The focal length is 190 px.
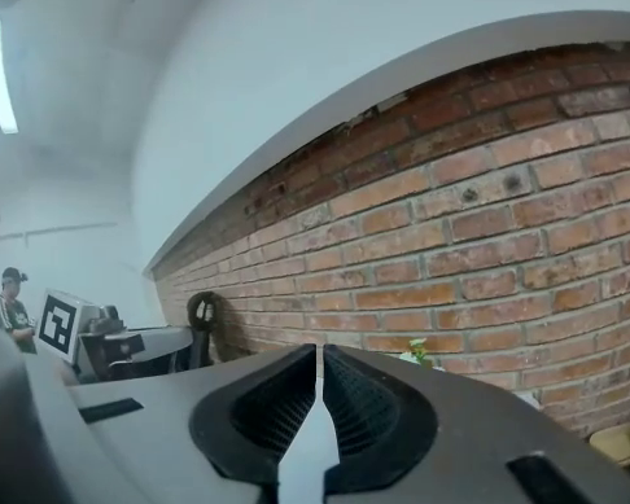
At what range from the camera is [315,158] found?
1.588ft

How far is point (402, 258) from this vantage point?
0.394 metres

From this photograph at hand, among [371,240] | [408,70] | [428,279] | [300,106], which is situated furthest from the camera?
[371,240]

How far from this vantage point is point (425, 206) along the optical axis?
0.350m

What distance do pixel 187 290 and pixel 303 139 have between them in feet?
4.244

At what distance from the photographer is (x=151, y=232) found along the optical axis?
119.3cm

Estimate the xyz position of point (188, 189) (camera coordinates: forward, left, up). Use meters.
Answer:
(0.656, 0.479, 0.231)

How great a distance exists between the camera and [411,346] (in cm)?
39.9

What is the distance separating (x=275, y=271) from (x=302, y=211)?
8.80 inches

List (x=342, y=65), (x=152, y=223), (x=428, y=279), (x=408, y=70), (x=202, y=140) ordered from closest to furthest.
(x=408, y=70) < (x=342, y=65) < (x=428, y=279) < (x=202, y=140) < (x=152, y=223)

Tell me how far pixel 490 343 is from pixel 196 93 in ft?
3.901

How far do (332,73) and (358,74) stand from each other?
5.4 cm

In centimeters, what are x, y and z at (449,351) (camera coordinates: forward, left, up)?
(34.9, -28.9, -22.1)

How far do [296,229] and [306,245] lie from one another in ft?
0.187

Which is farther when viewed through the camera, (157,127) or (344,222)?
(157,127)

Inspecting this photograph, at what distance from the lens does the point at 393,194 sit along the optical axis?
15.13 inches

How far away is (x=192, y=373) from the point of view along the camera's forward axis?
0.218 feet

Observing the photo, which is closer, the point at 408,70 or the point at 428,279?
the point at 408,70

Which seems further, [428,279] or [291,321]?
[291,321]

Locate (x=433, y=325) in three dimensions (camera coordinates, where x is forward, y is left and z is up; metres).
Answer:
(0.366, -0.252, -0.161)

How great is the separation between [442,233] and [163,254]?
177.4cm

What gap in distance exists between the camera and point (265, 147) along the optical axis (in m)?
0.407

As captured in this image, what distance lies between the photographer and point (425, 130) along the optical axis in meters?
0.321
